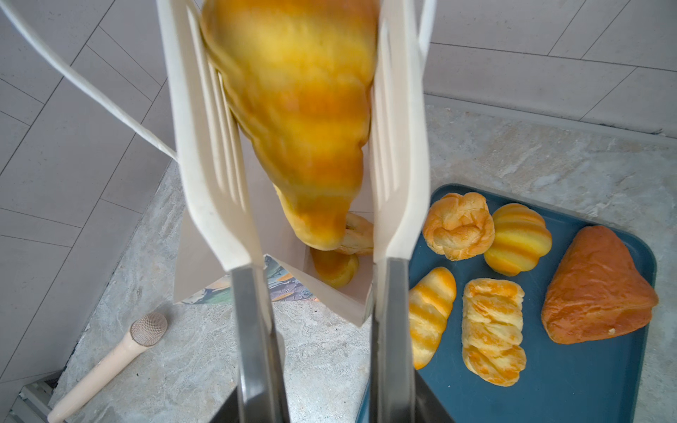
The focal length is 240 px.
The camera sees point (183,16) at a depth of 6.7 cm.
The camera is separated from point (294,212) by 10.9 cm.
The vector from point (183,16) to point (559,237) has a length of 44.6 cm.
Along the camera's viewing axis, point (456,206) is 31.8 cm out.
